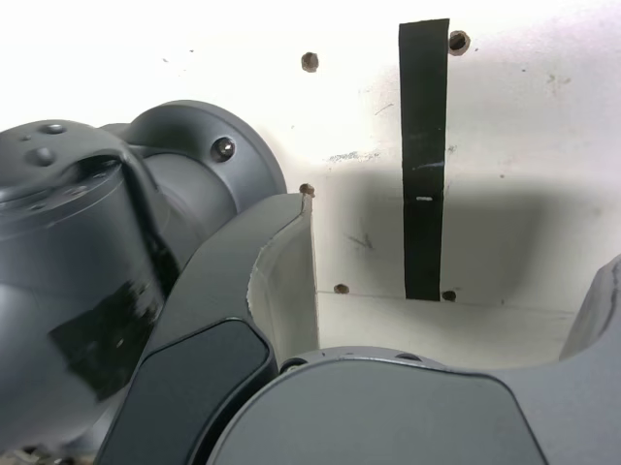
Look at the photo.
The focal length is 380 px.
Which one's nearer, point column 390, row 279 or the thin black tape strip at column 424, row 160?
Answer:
The thin black tape strip at column 424, row 160.
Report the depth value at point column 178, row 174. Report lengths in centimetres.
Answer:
17.9 cm.
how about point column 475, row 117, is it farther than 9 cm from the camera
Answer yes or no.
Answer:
Yes.
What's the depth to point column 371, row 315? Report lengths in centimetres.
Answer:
24.7 cm.
